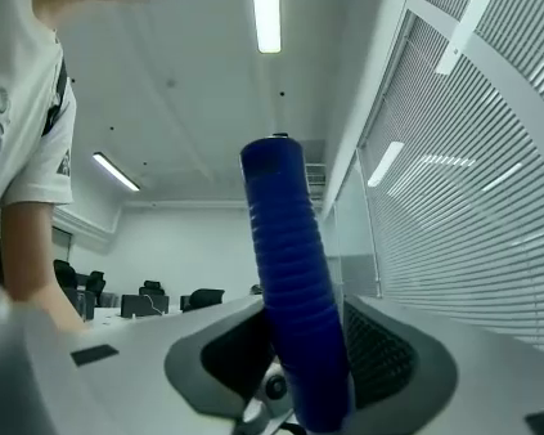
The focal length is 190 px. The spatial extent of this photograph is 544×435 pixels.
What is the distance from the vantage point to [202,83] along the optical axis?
244.8 cm

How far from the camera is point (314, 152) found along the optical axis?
12.577 ft

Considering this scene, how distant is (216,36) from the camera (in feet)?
6.02

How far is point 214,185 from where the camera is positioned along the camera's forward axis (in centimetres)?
479.1

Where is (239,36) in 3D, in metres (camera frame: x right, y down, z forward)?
(-0.508, -2.221, 1.843)

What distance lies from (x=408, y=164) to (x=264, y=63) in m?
2.38

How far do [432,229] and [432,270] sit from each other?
19.5cm

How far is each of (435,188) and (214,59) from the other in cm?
293.3

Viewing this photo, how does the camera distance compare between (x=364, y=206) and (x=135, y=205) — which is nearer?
(x=364, y=206)

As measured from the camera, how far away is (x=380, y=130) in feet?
3.96

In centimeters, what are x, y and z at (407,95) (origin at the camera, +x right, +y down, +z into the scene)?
(73.9, -68.1, 78.2)

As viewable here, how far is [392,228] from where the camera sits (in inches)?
42.87

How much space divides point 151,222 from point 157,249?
732mm

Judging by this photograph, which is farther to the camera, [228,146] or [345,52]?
[228,146]

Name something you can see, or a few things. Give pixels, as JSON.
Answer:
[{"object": "blue grip", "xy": [292, 272]}]

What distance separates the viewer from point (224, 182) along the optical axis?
15.607ft

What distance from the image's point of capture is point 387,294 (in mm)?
1153

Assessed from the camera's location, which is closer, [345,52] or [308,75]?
[345,52]
